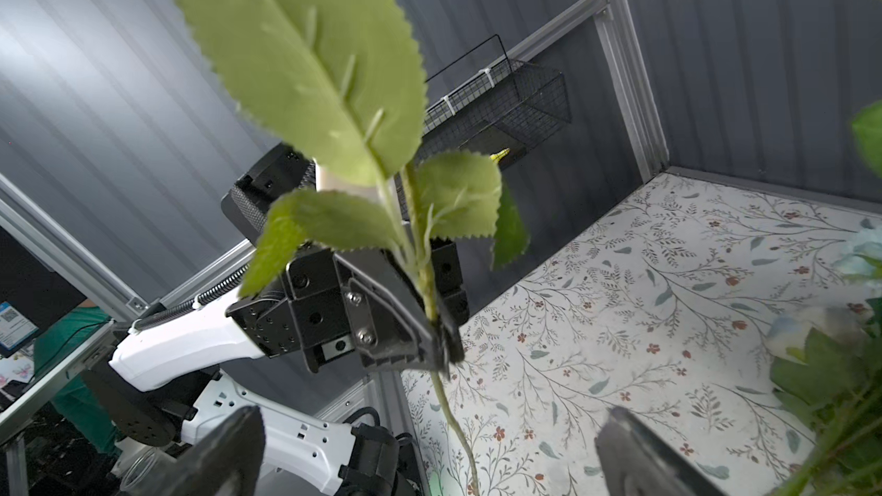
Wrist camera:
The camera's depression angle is 27 deg.
